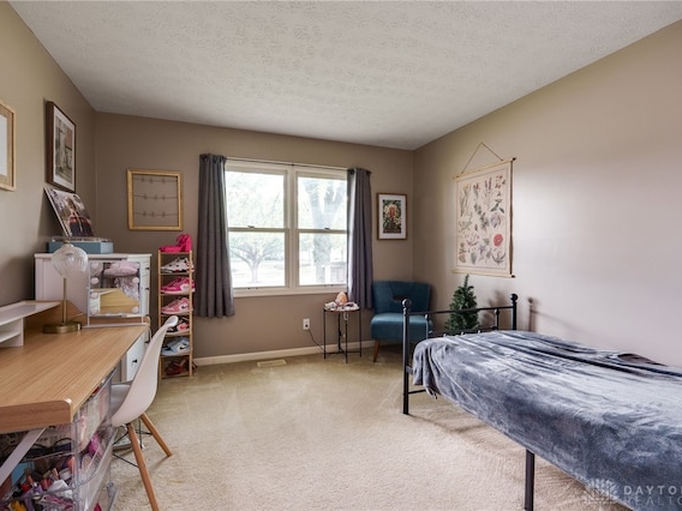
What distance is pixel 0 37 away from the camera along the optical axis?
1671 millimetres

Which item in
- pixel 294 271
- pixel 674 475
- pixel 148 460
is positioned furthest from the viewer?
pixel 294 271

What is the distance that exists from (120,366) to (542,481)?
8.56 ft

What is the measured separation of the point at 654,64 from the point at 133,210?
13.9ft

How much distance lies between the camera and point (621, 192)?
229 cm

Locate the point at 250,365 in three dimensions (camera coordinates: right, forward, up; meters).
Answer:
(-0.98, 3.56, -1.18)

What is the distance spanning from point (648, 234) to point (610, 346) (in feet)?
2.59

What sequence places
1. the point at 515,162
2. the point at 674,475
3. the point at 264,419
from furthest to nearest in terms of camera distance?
the point at 515,162
the point at 264,419
the point at 674,475

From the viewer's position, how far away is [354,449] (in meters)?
2.07

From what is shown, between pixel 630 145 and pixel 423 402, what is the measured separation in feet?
7.60

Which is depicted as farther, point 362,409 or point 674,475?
point 362,409

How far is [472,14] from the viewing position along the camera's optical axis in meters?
1.92

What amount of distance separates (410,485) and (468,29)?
2.62 m

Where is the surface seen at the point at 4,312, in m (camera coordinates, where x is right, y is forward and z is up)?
(-1.59, 1.53, -0.27)

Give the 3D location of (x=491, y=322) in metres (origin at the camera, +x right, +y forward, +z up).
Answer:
(1.46, 3.31, -0.65)

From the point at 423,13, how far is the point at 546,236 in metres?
1.93

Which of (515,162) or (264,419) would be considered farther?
(515,162)

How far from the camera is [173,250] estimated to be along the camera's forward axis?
3121 mm

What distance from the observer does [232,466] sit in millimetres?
1888

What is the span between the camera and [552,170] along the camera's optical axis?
2733 millimetres

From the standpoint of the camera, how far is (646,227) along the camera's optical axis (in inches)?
85.4

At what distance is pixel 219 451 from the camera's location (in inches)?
79.6

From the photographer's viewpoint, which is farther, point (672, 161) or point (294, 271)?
point (294, 271)
